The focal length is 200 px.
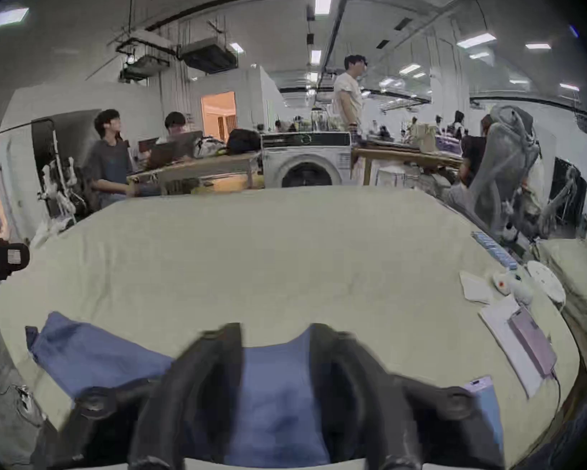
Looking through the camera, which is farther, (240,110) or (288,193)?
(240,110)

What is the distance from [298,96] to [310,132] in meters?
7.22

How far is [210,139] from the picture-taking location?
4.030ft

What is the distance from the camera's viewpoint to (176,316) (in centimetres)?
29.1

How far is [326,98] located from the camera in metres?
6.77

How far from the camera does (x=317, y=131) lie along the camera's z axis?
3.893 feet

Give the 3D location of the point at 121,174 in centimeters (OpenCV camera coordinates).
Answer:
(-149.7, -55.0, 130.7)

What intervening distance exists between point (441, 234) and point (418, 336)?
1.393 ft

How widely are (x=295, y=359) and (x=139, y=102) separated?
650.4 centimetres

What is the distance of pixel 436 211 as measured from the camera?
0.71 meters

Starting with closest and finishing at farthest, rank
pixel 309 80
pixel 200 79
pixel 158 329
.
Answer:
pixel 158 329 < pixel 200 79 < pixel 309 80

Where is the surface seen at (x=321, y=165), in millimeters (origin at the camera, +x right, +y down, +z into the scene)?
(190, -455, 1279)

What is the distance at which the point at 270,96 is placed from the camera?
585.2cm

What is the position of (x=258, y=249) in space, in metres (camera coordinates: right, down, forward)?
(-0.086, 0.035, 0.488)

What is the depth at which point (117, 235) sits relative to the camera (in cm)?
58.6

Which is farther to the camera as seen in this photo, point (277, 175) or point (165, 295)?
point (277, 175)

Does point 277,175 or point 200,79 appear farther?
point 200,79

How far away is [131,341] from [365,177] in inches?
57.16

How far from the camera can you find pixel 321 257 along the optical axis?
45.4 cm

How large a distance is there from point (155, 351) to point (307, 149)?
1.27m

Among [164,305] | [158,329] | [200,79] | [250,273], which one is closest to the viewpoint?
[158,329]

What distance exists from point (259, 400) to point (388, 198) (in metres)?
0.88

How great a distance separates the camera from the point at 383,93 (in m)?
6.12
